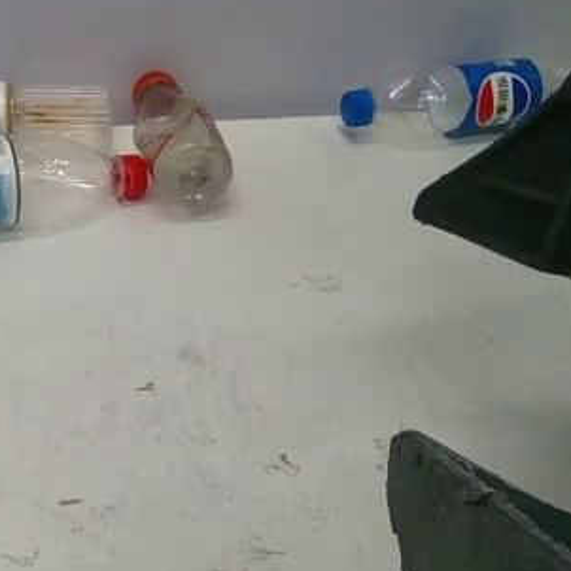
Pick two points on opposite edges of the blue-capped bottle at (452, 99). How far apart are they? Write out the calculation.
True size ≈ 6.1 cm
Endpoints: (446, 67), (460, 139)
Apparent size = √((460 - 446)² + (139 - 67)²) = 73 px
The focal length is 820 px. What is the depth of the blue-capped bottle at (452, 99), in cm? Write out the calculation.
Depth = focal length · true size / apparent size = 820 · 6.1 / 73 = 68.5 cm
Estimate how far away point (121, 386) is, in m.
0.50
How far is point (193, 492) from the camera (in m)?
0.46
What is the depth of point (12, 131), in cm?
61.7
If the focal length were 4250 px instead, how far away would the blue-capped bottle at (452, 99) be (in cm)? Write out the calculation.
Depth = focal length · true size / apparent size = 4250 · 6.1 / 73 = 355.1 cm
